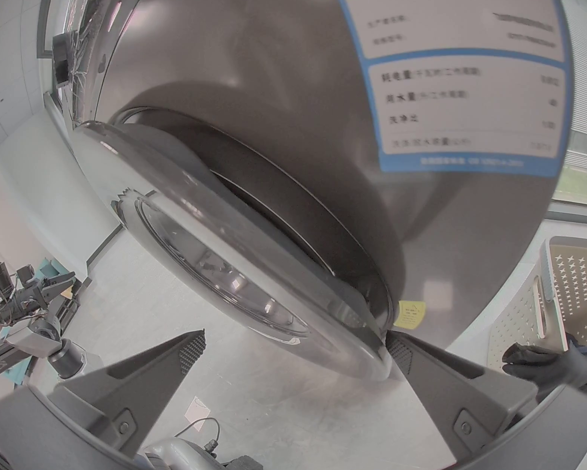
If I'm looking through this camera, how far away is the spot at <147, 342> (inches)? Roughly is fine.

32 in

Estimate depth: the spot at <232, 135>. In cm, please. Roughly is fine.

8 cm

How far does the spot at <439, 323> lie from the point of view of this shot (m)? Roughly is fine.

0.12 m

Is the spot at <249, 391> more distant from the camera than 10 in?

yes

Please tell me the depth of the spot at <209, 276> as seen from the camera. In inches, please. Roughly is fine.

15 in

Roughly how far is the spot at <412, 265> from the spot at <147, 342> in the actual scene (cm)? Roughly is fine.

127 cm

